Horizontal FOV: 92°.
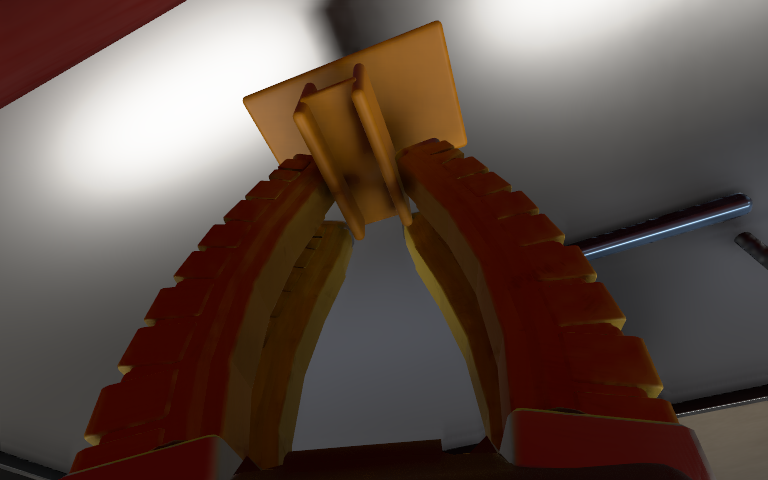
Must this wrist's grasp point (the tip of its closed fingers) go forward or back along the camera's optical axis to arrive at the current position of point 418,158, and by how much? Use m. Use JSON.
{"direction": "back", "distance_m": 0.022}

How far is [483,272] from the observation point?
83mm

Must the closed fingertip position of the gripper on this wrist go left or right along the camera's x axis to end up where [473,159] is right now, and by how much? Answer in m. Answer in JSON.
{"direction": "right", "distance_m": 0.033}

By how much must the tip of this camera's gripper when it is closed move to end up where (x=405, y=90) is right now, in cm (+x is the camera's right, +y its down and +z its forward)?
(1.2, -4.3, -0.4)

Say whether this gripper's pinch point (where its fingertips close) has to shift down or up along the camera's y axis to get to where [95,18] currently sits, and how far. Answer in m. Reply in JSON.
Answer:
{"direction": "up", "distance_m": 0.036}

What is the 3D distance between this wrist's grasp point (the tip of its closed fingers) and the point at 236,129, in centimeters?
13.4

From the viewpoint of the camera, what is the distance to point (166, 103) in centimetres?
21.9

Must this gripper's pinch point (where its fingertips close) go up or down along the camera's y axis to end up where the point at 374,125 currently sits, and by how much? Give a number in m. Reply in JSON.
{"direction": "up", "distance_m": 0.019}

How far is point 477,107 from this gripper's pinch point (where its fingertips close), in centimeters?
12.3

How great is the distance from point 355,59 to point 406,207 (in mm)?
58

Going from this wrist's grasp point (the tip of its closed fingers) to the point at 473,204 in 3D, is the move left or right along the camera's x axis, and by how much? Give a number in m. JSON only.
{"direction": "right", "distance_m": 0.029}

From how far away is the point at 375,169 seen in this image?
12.6 centimetres

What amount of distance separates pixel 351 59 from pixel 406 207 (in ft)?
0.193

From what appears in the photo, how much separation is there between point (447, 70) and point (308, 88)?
53mm

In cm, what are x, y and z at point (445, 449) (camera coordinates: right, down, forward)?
(9.5, 32.5, 57.3)

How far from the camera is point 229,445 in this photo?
6.3 cm

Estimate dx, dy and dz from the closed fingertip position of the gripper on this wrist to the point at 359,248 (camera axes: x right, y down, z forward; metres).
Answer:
(-0.016, 0.021, 0.153)

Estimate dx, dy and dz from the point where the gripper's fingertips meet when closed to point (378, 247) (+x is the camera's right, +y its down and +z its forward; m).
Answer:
(0.000, 0.020, 0.153)

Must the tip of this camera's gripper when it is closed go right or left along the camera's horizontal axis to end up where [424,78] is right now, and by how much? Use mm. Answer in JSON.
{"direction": "right", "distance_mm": 20}

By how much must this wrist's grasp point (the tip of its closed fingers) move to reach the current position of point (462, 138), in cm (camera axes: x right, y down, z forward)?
(3.7, -2.9, 0.9)
